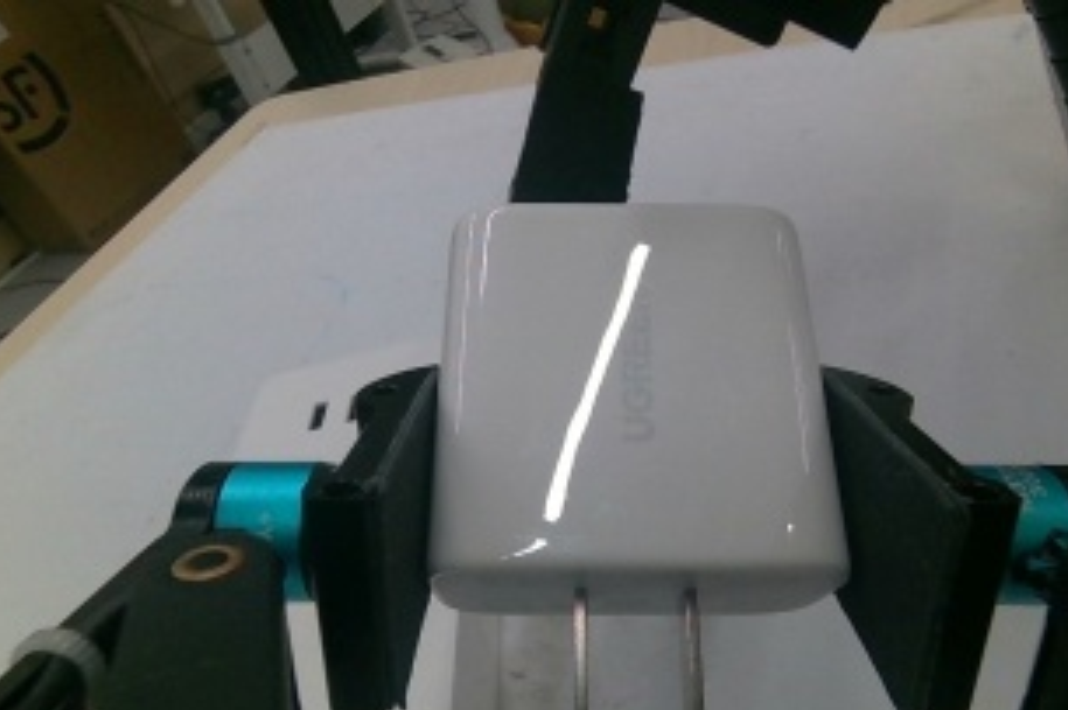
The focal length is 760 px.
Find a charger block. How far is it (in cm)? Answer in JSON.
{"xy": [635, 466], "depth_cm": 7.7}
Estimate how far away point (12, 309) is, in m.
2.03
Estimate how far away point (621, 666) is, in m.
0.20
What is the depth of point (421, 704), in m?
0.17
